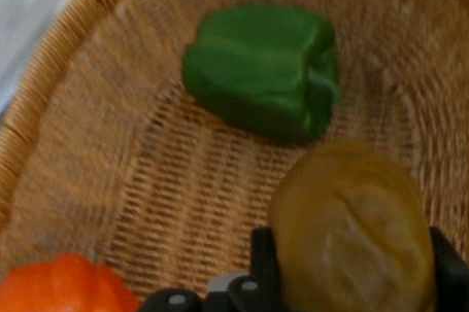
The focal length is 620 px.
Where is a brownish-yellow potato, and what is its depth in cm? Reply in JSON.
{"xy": [355, 250], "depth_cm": 15.3}
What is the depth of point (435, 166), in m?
0.34
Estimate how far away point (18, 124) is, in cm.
36.3
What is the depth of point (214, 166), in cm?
38.0
